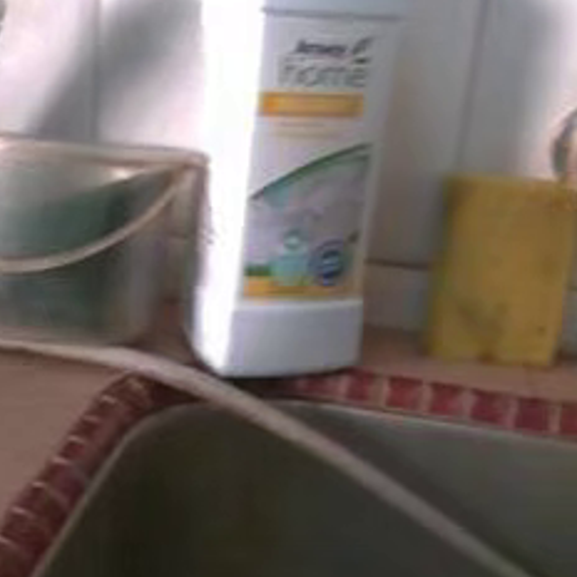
1. If the white bottle at pixel (307, 8) tows the yellow sponge behind it, which way is the pair heading in the image, right or left?
left
2. From the camera's view, can you rule out the white bottle at pixel (307, 8) being to the left of the yellow sponge?
no
3. If your eyes travel up the frame, which of the white bottle at pixel (307, 8) or the yellow sponge is the final one they meet?
the white bottle
